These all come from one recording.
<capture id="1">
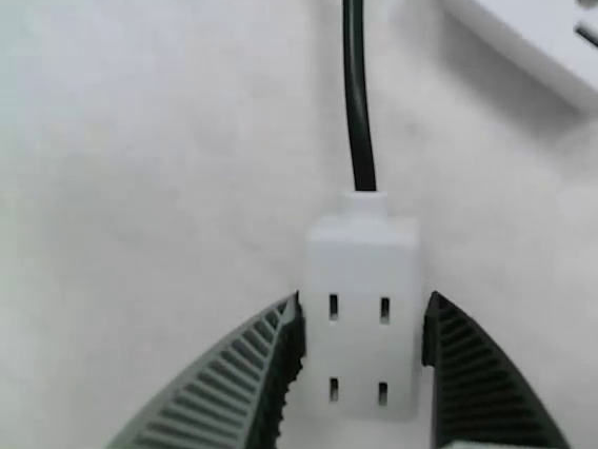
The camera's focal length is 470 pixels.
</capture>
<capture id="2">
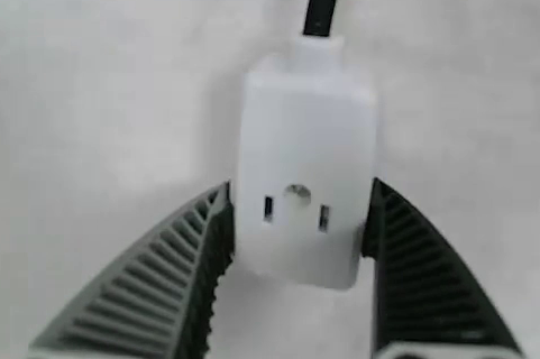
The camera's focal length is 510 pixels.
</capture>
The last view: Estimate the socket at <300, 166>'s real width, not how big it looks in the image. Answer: 2.9 centimeters
